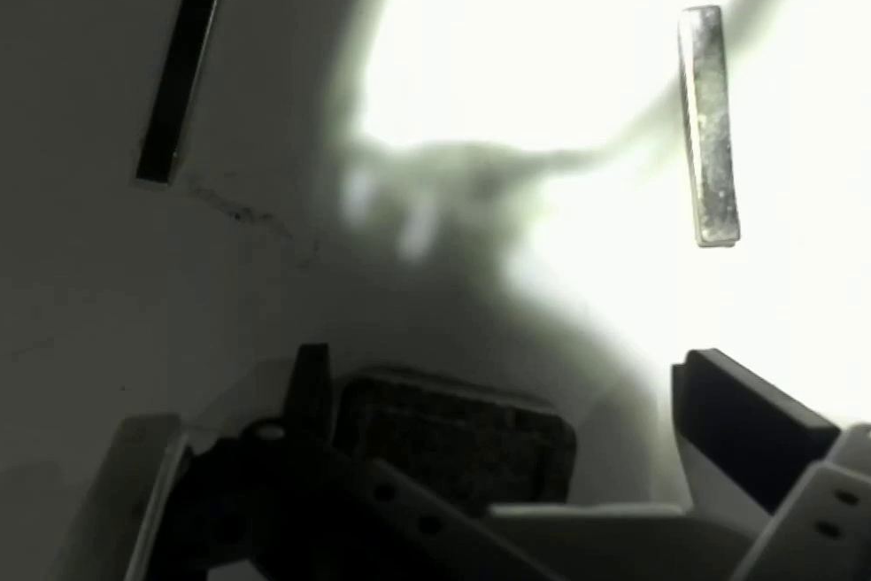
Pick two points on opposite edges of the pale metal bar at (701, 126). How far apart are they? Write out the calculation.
Physical size ≈ 1.2 cm
Edge pixels: (684, 128), (729, 124)
Size in pixels = √((729 - 684)² + (128 - 124)²) = 45 px
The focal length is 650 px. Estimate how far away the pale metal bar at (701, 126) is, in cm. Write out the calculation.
Distance = focal length × physical size / size in pixels = 650 × 1.2 / 45 = 17.3 cm
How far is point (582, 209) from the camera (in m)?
0.17
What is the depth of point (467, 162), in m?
0.18
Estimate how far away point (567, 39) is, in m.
0.18
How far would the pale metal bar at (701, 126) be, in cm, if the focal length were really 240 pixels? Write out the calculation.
Distance = focal length × physical size / size in pixels = 240 × 1.2 / 45 = 6.4 cm
